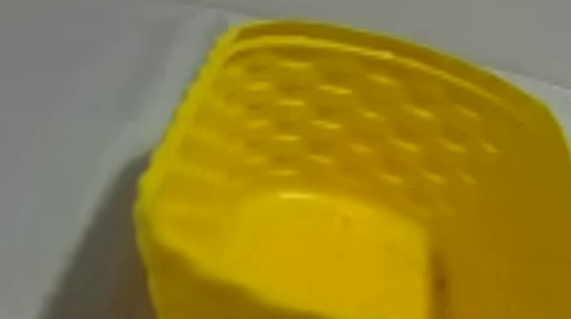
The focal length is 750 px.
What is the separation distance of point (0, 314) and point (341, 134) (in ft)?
0.74

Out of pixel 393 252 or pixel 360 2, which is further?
pixel 360 2

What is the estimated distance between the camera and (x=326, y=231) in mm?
447

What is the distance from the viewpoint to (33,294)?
368 millimetres

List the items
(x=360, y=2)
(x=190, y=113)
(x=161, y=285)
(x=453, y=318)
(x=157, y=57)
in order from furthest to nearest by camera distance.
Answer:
(x=360, y=2) > (x=157, y=57) > (x=453, y=318) > (x=190, y=113) > (x=161, y=285)

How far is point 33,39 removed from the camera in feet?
1.94

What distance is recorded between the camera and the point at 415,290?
0.42 m

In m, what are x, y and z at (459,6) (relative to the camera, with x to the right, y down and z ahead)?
(0.162, -0.146, 0.684)

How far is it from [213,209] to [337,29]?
12.5 cm

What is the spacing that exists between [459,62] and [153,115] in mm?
219

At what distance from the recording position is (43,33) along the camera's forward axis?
602 millimetres

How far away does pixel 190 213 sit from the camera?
36.5 cm

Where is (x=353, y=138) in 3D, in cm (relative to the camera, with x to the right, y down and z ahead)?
(4.1, -1.3, 46.0)

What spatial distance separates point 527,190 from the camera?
397 mm

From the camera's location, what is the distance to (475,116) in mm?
434

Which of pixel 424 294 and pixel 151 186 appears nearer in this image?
pixel 151 186

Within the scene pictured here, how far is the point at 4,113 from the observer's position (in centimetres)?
49.8

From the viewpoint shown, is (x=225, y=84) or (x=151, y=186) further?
(x=225, y=84)

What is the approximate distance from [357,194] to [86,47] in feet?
0.87

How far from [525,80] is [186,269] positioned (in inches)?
21.27

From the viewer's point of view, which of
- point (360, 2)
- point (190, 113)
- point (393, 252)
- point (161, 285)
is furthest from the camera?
point (360, 2)

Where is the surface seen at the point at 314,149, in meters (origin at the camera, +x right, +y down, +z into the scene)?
(0.018, -0.006, 0.462)

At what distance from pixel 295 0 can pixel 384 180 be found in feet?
0.93
